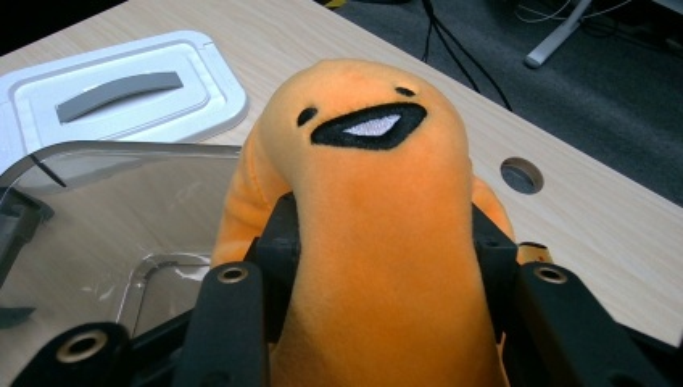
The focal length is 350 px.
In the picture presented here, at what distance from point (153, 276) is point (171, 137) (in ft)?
0.476

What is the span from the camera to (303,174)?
8.3 cm

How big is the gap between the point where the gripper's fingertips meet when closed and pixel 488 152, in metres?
0.340

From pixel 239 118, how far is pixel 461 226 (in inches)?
13.90

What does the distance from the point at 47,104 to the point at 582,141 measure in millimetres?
1578

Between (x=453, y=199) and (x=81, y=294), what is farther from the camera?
(x=81, y=294)

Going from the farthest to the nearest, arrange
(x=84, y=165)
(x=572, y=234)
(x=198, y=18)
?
(x=198, y=18), (x=572, y=234), (x=84, y=165)

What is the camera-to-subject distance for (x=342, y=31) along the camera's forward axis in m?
0.491

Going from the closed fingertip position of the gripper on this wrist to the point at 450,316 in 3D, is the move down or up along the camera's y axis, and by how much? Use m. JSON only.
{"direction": "down", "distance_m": 0.018}

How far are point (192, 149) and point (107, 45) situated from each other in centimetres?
33.3

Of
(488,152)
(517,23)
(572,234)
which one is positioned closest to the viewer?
(572,234)

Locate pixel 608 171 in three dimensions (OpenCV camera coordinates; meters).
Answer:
(0.316, -0.025, 0.411)

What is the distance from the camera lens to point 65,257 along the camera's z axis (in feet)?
0.975

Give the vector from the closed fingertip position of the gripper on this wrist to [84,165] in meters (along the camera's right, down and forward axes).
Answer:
(-0.163, -0.023, 0.096)

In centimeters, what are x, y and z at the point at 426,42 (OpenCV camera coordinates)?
(37.6, -66.4, 154.1)

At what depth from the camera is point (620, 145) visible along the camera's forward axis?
134.6 centimetres

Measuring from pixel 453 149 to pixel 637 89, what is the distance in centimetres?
198.9

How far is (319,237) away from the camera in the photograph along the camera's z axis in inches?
2.95

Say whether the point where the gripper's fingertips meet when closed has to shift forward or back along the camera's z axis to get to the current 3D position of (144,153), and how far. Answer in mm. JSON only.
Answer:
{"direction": "forward", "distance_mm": 97}

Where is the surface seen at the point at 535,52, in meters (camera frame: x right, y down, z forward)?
(0.858, -0.620, 1.532)

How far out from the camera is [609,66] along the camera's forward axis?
5.238 ft

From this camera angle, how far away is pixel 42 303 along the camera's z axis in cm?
27.7

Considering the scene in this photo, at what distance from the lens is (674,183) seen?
1277 millimetres

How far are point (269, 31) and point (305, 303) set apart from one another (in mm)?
478

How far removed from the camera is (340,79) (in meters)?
0.094

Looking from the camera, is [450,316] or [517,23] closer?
[450,316]

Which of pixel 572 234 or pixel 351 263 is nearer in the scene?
pixel 351 263
